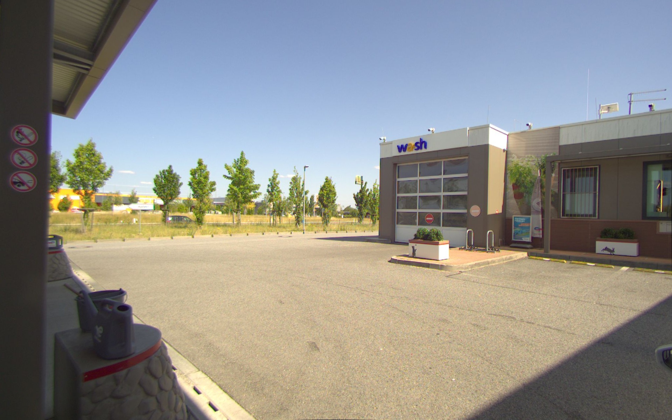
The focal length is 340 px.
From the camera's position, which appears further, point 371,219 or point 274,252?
point 371,219

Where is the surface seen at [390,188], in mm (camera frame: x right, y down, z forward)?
(2403, -1044, 15889)

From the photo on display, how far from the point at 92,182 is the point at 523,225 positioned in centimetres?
2264

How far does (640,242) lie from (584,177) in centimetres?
409

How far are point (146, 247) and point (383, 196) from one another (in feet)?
32.8

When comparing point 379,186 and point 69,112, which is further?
point 379,186

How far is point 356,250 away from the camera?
38.3 feet

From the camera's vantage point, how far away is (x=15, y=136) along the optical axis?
1645 mm

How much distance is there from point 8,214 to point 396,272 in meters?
7.01

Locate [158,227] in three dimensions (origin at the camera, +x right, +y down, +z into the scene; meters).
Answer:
(-12.50, 0.98, 23.85)

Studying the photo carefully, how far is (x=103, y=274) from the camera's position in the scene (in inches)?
300

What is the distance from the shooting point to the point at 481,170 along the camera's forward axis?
12783mm

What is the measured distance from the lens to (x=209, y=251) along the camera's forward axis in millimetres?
11690

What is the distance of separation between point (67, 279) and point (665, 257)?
1508 cm

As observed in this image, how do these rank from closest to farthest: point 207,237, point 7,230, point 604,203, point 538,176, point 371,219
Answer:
point 7,230 < point 604,203 < point 538,176 < point 207,237 < point 371,219

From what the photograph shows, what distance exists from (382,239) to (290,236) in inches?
216

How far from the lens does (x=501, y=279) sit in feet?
24.0

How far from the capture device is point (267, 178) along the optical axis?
1358 inches

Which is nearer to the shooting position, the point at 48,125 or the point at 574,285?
the point at 48,125

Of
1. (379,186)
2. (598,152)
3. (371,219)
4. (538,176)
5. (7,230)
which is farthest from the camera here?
(371,219)

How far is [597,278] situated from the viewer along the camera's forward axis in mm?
7685

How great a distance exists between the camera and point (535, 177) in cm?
1283

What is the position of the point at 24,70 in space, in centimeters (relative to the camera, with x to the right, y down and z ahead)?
(-153, -66, 168)
